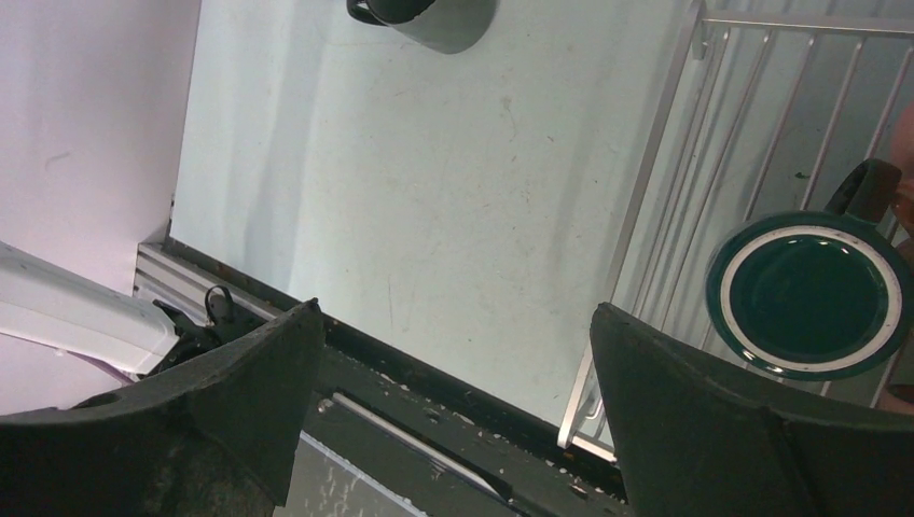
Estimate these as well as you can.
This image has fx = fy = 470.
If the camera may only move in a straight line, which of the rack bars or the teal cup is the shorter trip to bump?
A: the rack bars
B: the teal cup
B
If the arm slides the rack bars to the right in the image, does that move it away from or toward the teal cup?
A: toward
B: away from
A
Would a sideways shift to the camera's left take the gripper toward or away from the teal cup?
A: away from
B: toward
A
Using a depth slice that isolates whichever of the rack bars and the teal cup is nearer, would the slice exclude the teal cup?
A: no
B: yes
A
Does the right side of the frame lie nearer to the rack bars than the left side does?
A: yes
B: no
A
